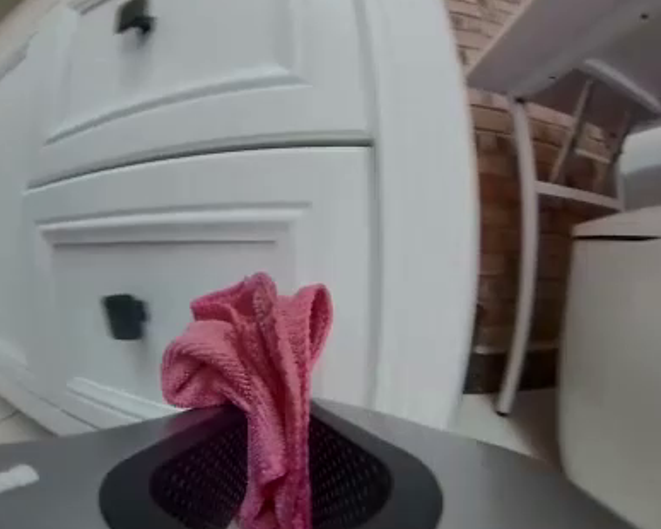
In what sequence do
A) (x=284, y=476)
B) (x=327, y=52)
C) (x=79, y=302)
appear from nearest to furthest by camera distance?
(x=284, y=476)
(x=327, y=52)
(x=79, y=302)

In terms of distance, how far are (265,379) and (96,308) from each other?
17.1 centimetres

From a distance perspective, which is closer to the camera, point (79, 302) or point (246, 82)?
point (246, 82)

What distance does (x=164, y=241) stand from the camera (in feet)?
0.464

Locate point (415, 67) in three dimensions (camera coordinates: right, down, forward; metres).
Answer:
(0.050, -0.107, 0.122)

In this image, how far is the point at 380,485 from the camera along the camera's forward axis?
54 millimetres

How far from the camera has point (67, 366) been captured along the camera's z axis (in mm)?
157

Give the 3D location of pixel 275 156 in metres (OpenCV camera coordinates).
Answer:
(-0.028, -0.059, 0.131)

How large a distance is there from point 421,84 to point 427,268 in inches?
3.88

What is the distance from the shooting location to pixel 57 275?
0.145m

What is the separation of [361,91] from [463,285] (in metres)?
0.116

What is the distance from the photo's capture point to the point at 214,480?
0.062 m

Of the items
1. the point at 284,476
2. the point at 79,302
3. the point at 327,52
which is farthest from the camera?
the point at 79,302

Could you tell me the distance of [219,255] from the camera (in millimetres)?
141

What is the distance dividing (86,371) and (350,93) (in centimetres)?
29.7

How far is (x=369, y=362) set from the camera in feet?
0.460

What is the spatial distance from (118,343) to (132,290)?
4.9 centimetres

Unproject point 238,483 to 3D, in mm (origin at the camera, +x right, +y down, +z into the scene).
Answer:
(-32, 85, 76)

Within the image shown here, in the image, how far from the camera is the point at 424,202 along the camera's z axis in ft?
0.426

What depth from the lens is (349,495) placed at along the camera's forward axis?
6.3cm

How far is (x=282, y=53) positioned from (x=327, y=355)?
17.6 cm

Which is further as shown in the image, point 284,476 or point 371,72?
point 371,72
